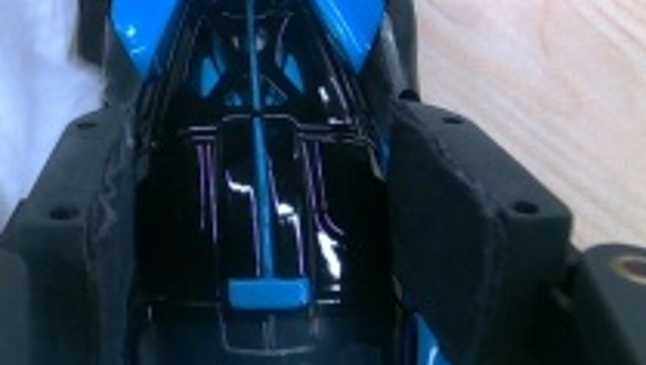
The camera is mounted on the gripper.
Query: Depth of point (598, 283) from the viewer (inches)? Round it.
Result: 3in.
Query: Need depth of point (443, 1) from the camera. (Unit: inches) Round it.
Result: 7in.
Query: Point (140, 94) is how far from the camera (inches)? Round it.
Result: 4in.
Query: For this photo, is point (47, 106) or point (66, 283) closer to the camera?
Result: Point (66, 283).
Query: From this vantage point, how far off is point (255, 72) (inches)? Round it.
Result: 4in.
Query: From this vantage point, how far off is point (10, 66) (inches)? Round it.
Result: 4in.
